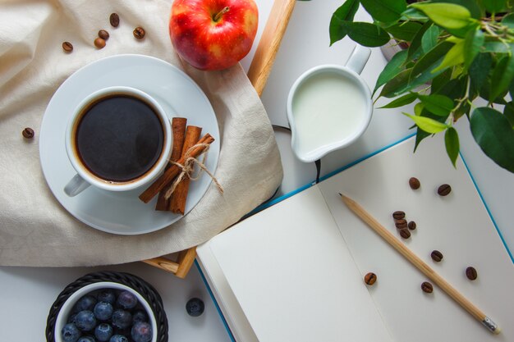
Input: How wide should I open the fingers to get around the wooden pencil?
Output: 0.3 inches
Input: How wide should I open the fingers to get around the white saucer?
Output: 6.0 inches
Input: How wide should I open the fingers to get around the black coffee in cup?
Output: 2.8 inches
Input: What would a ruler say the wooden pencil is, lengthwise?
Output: 7.3 inches
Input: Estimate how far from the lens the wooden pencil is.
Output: 25.1 inches
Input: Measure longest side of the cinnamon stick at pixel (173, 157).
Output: 3.2 inches
